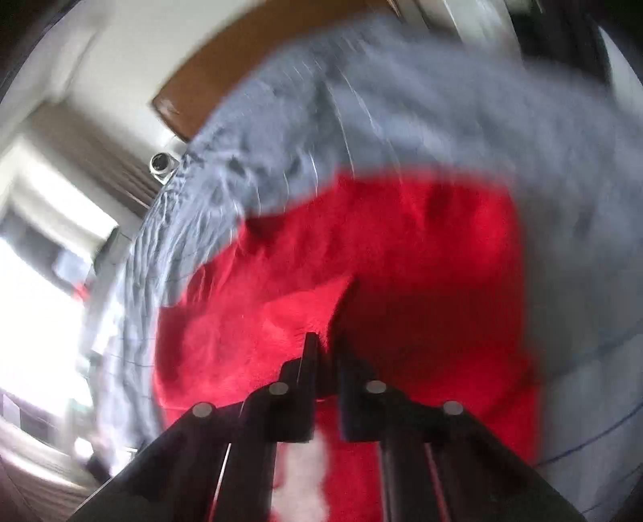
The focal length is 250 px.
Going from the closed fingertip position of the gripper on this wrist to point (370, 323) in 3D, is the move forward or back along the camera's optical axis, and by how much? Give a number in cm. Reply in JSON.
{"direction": "forward", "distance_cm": 3.3}

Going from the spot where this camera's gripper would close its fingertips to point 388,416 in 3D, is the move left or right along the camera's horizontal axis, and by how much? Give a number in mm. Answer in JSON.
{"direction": "right", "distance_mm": 18}

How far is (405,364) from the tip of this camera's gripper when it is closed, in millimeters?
52

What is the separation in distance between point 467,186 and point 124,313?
748 mm

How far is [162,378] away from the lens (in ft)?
0.746

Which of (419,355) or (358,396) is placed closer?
(358,396)

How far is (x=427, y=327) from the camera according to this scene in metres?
0.141

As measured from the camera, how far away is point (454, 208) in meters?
0.167

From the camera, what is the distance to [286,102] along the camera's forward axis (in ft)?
2.069

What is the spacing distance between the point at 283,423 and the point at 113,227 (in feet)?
8.089

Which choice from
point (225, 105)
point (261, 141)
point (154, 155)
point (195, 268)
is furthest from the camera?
point (154, 155)

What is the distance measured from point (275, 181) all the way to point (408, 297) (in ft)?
0.855

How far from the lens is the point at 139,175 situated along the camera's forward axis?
5.595 feet

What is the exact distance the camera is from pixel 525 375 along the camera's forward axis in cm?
9.5

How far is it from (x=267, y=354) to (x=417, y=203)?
0.168 metres

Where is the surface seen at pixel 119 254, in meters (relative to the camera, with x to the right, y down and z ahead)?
(-1.782, -0.166, 1.604)

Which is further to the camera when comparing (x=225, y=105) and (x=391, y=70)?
(x=225, y=105)

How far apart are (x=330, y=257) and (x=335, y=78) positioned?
61.3cm

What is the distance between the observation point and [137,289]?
50.2 cm

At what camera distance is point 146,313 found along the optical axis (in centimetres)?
39.6

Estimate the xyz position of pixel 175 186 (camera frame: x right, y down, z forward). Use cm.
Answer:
(-62.3, -36.5, 85.1)

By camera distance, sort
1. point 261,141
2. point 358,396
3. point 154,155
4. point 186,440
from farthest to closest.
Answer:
point 154,155
point 261,141
point 358,396
point 186,440

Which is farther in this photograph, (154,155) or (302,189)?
(154,155)

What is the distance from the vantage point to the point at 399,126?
254 millimetres

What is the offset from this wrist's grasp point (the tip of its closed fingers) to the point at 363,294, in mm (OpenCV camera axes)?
(26, -22, 46)

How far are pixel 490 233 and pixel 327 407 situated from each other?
6.31 inches

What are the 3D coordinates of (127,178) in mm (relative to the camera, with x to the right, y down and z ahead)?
(-1807, -872, 1606)
